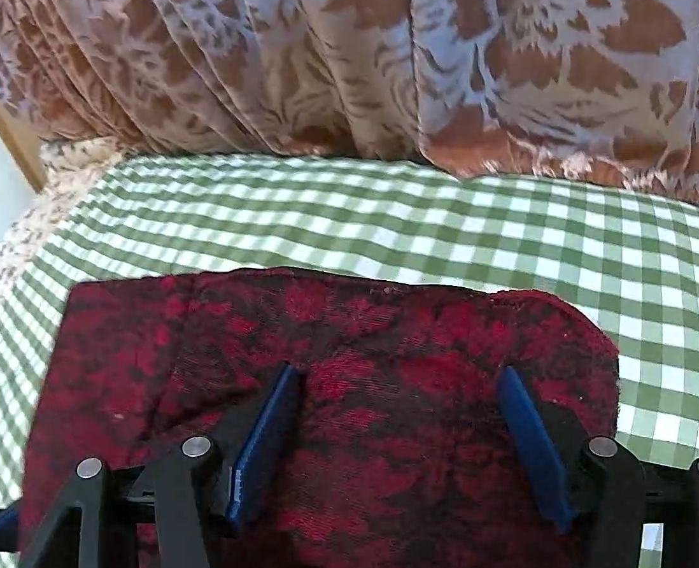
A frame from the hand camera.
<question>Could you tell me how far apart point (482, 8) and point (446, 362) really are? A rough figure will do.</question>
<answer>about 26cm</answer>
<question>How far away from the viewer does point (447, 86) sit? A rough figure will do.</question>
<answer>about 27cm</answer>
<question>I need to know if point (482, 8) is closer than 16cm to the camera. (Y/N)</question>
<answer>N</answer>
